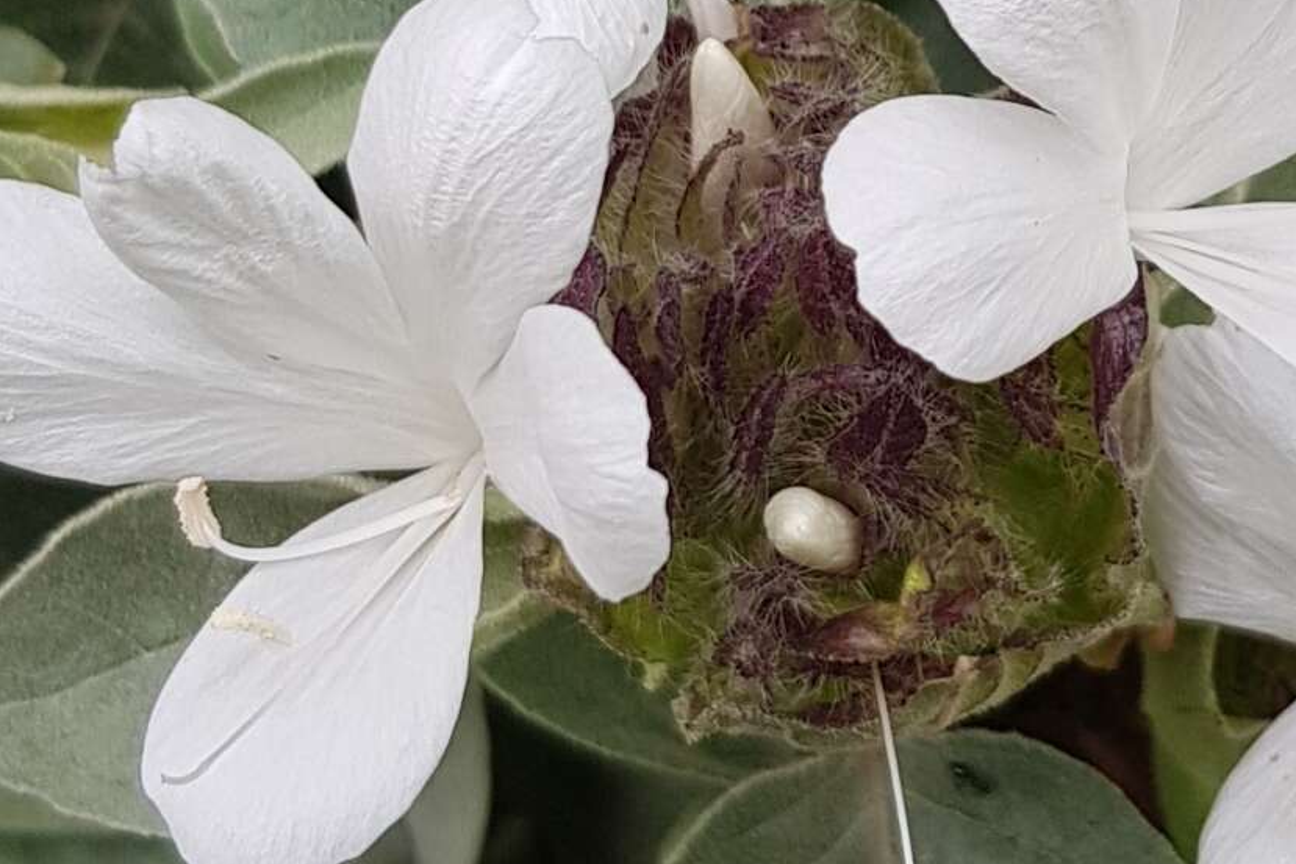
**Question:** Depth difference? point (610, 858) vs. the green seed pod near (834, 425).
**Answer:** 0.083 m

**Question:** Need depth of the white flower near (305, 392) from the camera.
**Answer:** 0.201 m

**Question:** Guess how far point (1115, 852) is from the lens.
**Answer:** 0.236 m

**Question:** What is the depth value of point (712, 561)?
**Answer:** 0.207 m

